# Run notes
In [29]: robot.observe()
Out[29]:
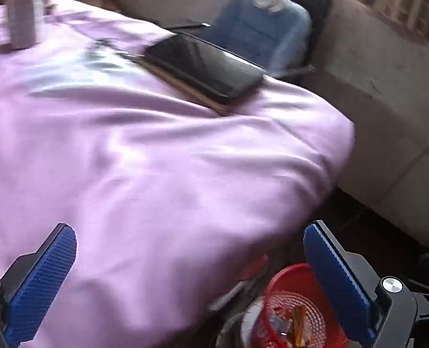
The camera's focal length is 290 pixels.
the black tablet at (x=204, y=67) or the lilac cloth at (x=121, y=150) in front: the lilac cloth
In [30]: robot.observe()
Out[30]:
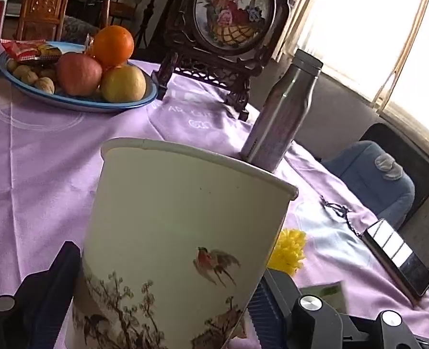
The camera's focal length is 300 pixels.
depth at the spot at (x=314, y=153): 1296mm
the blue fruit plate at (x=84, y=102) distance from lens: 358mm
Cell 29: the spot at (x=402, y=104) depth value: 771mm
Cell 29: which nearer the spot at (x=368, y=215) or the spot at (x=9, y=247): the spot at (x=9, y=247)
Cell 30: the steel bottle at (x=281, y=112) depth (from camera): 417mm
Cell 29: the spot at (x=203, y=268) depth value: 139mm
